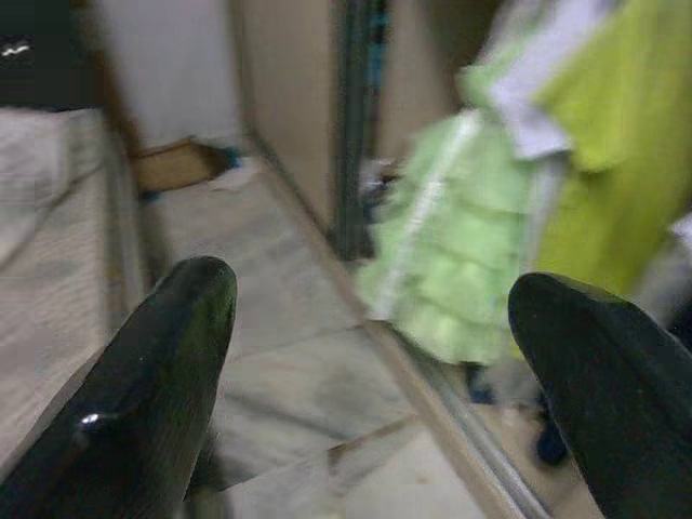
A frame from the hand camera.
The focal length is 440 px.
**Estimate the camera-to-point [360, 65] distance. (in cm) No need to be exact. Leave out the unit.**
86

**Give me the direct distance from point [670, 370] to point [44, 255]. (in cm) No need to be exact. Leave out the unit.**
80

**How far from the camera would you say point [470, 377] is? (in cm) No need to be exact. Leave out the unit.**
83

